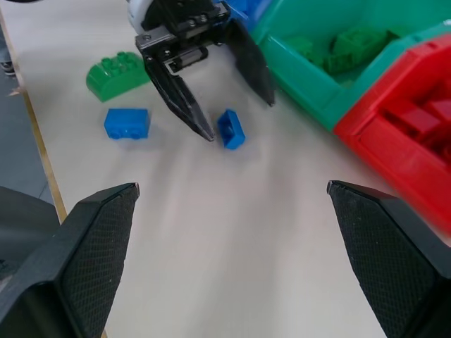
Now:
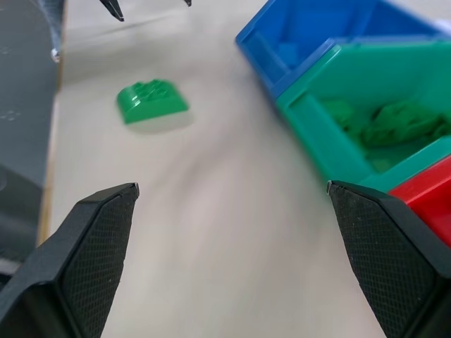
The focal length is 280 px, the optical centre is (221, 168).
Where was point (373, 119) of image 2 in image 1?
[330, 49]
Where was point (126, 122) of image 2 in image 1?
[103, 101]
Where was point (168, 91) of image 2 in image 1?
[135, 62]
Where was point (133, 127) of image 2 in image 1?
[111, 104]
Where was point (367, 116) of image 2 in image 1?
[325, 47]
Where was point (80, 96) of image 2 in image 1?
[47, 87]
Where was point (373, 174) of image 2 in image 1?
[344, 90]
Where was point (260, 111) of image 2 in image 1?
[227, 64]
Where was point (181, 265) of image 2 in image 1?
[197, 210]
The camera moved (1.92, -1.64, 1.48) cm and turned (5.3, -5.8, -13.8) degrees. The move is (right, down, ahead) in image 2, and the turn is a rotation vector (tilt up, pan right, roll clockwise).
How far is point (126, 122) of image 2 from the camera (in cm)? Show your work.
Match in image 1: (103, 101)
Lens distortion: small
With the camera's turn undone = (103, 101) rotated by (-5.3, 5.8, 13.8) degrees = (152, 108)
Parallax in x = 152 - 126 = 26 px
Pixels from centre = 152 - 221 = -69 px
Depth = (focal length * move right - pixels from centre * move ahead) / parallax = (280 * 1.92 - (-69) * 1.48) / 26 = (537.6 - (-102.12)) / 26 = 639.72 / 26 = 24.6 cm
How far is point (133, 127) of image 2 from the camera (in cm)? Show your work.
Match in image 1: (111, 104)
Lens distortion: small
With the camera's turn undone = (111, 104) rotated by (-5.3, 5.8, 13.8) degrees = (158, 112)
Parallax in x = 158 - 133 = 25 px
Pixels from centre = 158 - 221 = -63 px
Depth = (focal length * move right - pixels from centre * move ahead) / parallax = (280 * 1.92 - (-63) * 1.48) / 25 = (537.6 - (-93.24)) / 25 = 630.84 / 25 = 25.2 cm
